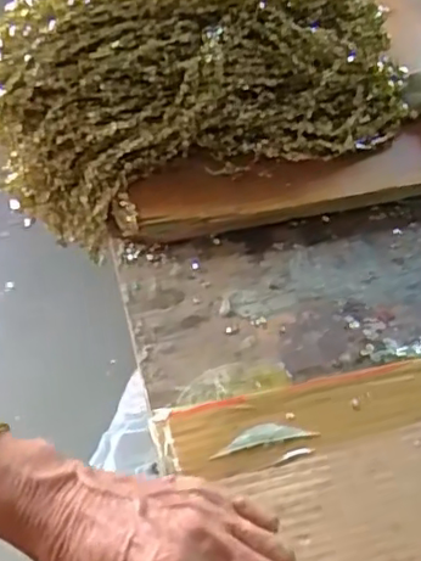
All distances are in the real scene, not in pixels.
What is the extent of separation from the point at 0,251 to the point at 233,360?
90.7 centimetres

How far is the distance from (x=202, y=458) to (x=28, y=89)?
0.926 feet

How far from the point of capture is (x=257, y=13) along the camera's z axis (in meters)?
0.542

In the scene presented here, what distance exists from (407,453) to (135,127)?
0.284 meters

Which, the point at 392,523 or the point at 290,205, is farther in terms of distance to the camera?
the point at 290,205

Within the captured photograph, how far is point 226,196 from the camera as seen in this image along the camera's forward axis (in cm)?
51.5

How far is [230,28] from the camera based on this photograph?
0.533 m

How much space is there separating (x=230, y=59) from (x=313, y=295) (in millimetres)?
186

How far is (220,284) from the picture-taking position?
0.481m

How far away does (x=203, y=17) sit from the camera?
535 millimetres

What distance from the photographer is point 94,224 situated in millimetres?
522

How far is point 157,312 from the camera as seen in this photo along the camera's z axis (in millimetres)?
466

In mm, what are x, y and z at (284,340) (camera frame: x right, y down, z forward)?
(47, 38, 454)

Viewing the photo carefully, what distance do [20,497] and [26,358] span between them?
912 millimetres

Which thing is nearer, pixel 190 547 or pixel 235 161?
pixel 190 547

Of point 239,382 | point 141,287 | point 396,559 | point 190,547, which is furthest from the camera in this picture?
point 141,287

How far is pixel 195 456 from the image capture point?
1.300ft

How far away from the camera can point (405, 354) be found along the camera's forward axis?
444 millimetres

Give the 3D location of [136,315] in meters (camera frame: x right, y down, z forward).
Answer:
(-0.047, 0.023, 0.465)

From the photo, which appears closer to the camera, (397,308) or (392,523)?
(392,523)

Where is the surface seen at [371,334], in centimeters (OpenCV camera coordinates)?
(10.4, 3.5, 45.7)

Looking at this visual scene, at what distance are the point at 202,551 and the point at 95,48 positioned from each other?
1.147 ft

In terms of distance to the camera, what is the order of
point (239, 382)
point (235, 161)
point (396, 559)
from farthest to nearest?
point (235, 161) → point (239, 382) → point (396, 559)
